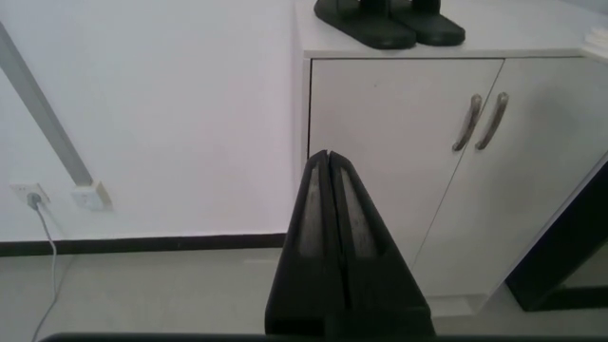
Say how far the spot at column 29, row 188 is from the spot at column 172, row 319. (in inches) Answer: Around 21.7 in.
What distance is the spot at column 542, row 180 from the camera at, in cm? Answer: Around 56.0 cm.
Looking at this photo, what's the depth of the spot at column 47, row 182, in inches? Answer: Around 33.9 in.
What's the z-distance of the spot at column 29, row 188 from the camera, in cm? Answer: Around 86.7 cm.
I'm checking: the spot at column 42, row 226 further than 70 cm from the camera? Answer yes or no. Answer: Yes.
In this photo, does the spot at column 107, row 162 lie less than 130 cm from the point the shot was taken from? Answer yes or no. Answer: Yes.
